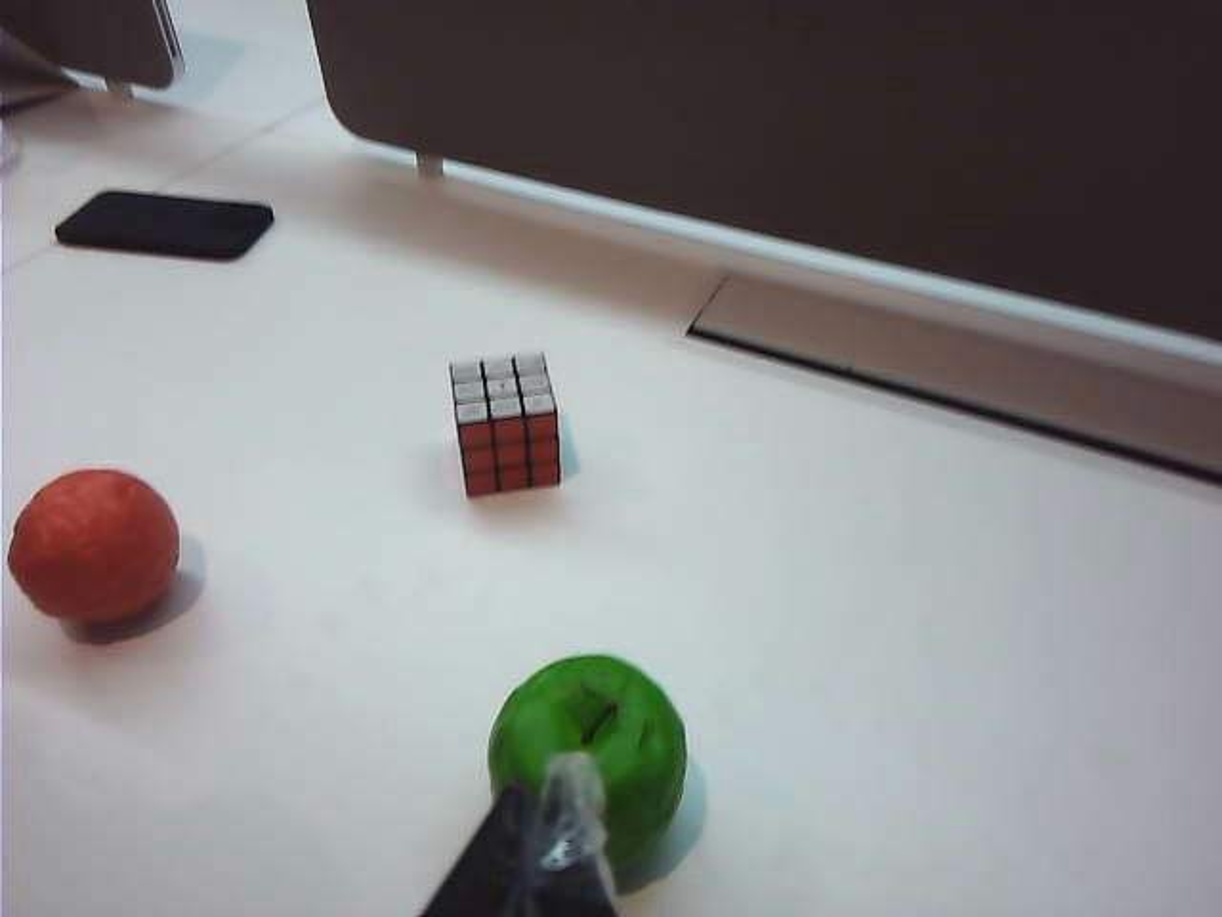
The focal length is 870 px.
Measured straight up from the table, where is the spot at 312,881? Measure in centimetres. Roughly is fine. 0 centimetres
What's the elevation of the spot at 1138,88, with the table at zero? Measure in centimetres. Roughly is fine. 18 centimetres
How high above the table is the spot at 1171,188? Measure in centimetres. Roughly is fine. 12 centimetres
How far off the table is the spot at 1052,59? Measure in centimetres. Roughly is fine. 19 centimetres
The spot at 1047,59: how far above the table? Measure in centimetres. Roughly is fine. 19 centimetres
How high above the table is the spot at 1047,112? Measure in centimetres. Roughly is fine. 16 centimetres
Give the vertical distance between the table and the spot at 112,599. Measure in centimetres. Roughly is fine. 3 centimetres
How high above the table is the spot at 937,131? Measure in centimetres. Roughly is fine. 13 centimetres
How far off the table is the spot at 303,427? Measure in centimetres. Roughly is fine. 0 centimetres
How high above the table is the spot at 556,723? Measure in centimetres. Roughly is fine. 7 centimetres
